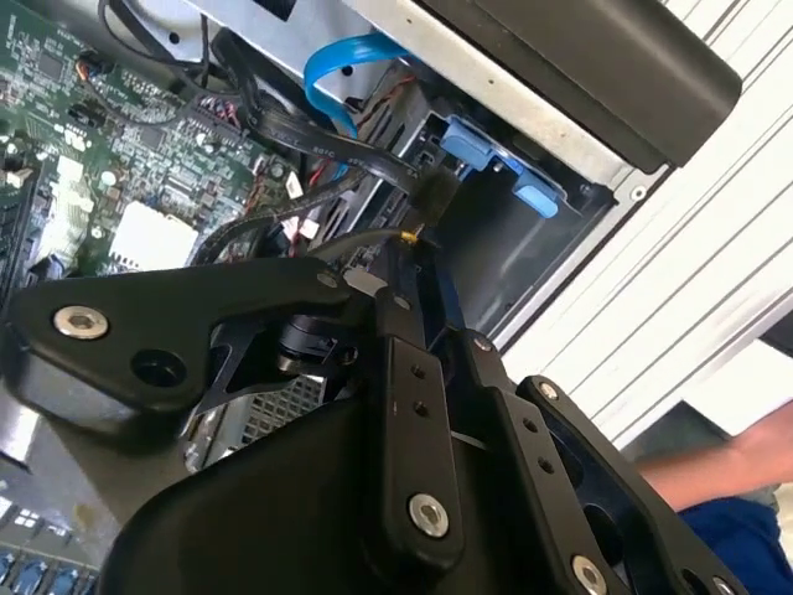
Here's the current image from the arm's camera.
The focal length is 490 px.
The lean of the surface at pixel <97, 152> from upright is 83 deg.
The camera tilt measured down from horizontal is 57 deg.
